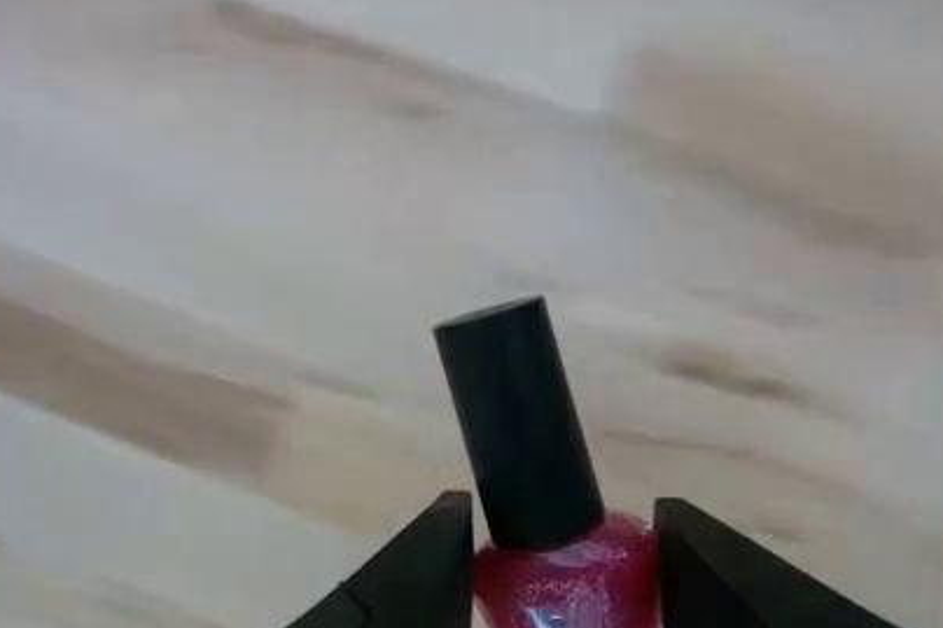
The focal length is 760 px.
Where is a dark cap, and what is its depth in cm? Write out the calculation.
Location: (500, 351)
Edge pixels: (487, 308), (554, 546)
Apparent size = √((554 - 487)² + (546 - 308)²) = 247 px
Physical size ≈ 3.1 cm
Distance from the camera = focal length · physical size / apparent size = 760 · 3.1 / 247 = 9.5 cm
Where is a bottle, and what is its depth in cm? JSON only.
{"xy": [568, 561], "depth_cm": 9.3}
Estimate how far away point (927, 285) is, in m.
0.202
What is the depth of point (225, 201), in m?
0.227
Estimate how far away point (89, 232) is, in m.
0.234
